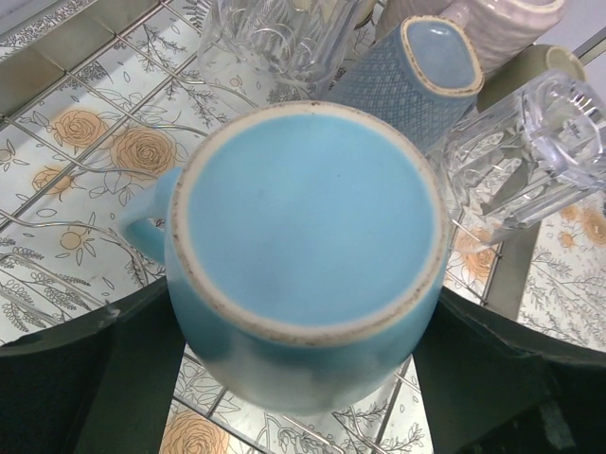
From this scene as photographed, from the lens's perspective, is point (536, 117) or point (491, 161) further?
point (491, 161)

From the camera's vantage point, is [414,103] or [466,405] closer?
[466,405]

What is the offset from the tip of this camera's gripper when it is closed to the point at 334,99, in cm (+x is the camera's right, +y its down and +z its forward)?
(1.9, -8.8, 4.4)

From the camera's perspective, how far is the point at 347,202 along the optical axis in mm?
75

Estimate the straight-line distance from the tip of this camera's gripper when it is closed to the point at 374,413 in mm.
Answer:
145

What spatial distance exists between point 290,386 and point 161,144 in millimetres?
211

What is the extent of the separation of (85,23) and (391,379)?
0.905 ft

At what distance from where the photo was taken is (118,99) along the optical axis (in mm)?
246

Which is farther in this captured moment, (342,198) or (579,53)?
(579,53)

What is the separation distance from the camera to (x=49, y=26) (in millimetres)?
245

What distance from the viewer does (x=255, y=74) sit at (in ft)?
0.654

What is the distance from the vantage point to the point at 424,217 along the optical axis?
0.076 metres

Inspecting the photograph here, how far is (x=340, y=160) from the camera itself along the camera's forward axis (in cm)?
7.9

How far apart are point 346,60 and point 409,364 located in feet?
0.858

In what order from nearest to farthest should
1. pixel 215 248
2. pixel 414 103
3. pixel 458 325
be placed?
pixel 215 248
pixel 458 325
pixel 414 103

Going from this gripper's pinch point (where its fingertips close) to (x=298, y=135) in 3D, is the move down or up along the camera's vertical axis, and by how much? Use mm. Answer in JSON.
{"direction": "up", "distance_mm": 40}

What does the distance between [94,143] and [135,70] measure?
0.065m

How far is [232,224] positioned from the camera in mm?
72

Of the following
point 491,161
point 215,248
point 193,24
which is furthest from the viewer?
point 193,24

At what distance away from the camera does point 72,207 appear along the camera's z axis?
0.706 feet

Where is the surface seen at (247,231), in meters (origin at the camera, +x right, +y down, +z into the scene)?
(-0.011, 0.000, 0.072)

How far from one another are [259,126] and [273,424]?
0.635 ft

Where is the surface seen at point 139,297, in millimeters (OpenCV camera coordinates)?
(-50, 20, 110)

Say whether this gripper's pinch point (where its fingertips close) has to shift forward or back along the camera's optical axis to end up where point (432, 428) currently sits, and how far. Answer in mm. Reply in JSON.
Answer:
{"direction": "back", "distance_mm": 35}

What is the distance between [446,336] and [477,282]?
231 millimetres

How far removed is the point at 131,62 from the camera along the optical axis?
257 mm

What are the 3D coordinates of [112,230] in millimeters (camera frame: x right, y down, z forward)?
(-116, -1, 219)
